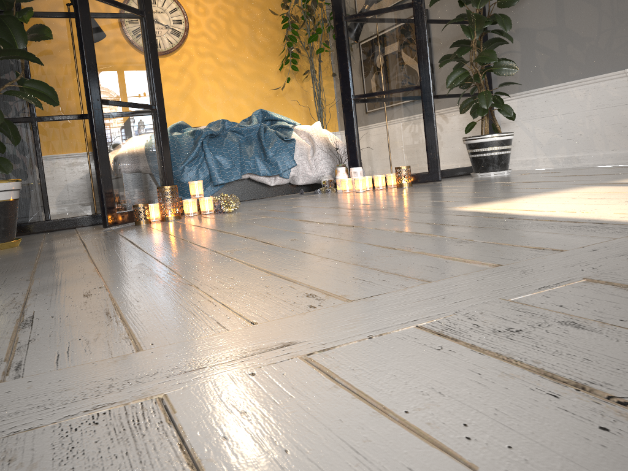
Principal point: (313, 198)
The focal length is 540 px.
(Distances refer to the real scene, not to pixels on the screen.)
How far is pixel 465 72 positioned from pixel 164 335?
333 cm

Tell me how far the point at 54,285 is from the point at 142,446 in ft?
3.08

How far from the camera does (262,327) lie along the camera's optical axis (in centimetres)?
75

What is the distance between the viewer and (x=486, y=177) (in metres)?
3.73

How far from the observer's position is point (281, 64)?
651 cm

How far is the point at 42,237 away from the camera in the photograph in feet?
9.02

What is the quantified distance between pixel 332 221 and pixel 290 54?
444 cm

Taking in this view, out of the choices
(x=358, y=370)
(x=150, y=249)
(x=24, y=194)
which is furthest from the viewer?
(x=24, y=194)

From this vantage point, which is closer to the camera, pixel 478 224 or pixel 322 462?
pixel 322 462

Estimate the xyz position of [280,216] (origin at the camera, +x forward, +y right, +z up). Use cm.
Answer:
(243, -15, -8)

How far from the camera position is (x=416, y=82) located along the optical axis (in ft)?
12.1

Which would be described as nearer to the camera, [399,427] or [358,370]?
[399,427]

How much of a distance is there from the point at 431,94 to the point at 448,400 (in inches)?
133

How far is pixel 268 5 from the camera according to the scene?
6433mm

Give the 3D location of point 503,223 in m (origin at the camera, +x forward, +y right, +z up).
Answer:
(1.50, 0.52, -0.07)

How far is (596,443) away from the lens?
0.38 metres

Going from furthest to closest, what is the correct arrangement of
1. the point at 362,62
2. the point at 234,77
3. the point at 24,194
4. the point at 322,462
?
the point at 234,77
the point at 362,62
the point at 24,194
the point at 322,462

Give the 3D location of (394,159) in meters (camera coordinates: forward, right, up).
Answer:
(3.79, 0.56, 0.27)

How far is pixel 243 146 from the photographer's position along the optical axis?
4119mm

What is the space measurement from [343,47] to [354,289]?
10.4 feet

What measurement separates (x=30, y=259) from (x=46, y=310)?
986mm

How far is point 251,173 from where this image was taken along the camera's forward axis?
3.99 m
